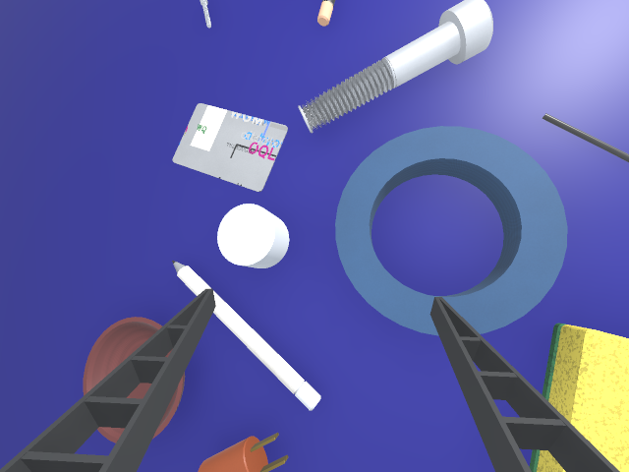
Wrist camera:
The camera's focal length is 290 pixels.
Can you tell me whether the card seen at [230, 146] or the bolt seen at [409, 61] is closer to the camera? the bolt
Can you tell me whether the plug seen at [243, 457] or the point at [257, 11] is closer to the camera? the plug seen at [243, 457]
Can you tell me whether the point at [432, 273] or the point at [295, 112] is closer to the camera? the point at [432, 273]
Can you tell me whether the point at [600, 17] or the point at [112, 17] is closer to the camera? the point at [600, 17]
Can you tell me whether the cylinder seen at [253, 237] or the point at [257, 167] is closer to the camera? the cylinder seen at [253, 237]
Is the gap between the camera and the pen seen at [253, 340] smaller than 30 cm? yep
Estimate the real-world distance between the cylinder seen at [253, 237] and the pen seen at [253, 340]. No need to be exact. 7 cm
